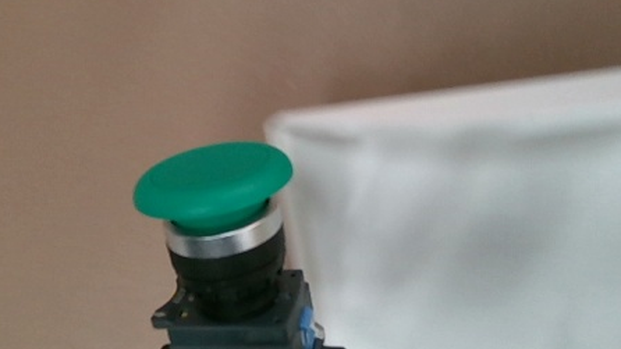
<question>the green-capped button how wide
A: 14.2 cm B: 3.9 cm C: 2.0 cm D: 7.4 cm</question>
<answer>B: 3.9 cm</answer>
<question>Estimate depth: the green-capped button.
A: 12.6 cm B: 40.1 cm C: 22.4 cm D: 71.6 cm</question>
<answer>A: 12.6 cm</answer>
